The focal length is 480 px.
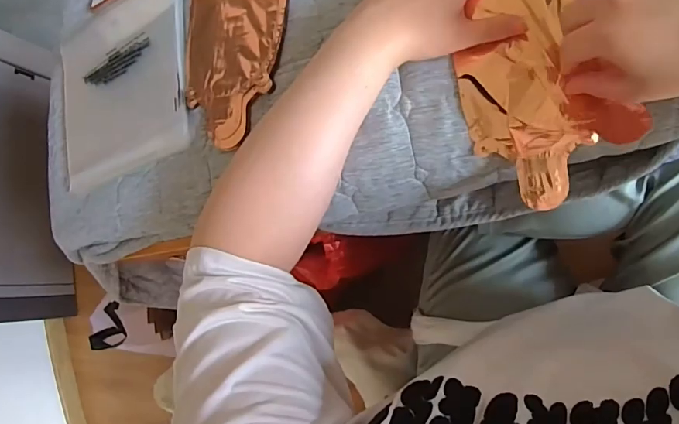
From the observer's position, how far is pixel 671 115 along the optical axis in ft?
1.016

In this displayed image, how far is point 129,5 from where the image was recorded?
49.4cm

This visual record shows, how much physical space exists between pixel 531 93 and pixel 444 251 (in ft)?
0.975

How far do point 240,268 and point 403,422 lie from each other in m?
0.170

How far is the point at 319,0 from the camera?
415 millimetres

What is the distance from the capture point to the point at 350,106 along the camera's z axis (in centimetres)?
36.0

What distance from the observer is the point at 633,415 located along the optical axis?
0.814 feet

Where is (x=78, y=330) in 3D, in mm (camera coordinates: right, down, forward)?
(-913, 430, 1439)

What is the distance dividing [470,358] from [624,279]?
24.9cm

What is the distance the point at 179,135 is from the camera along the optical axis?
0.449 m

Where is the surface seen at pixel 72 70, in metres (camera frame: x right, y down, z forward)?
(-0.348, -0.167, 0.519)

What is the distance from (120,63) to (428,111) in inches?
14.04

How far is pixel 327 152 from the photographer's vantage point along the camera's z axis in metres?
0.368

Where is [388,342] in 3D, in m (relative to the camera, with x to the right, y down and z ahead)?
(0.068, 0.193, 0.684)

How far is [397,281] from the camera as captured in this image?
46.18 inches

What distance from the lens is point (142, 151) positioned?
46.7 cm
